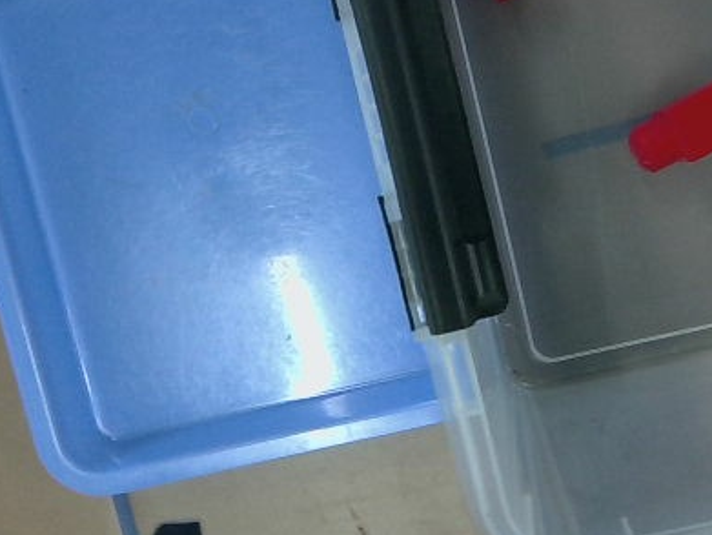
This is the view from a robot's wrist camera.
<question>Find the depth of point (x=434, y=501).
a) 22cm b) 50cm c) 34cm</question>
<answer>b</answer>
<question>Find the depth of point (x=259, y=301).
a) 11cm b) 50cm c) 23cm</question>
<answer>b</answer>
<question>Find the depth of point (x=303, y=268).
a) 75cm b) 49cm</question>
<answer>b</answer>
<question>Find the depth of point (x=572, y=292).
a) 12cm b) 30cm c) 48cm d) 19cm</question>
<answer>c</answer>
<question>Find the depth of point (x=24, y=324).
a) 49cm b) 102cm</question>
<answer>a</answer>
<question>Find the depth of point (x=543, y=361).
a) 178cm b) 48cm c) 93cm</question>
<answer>b</answer>
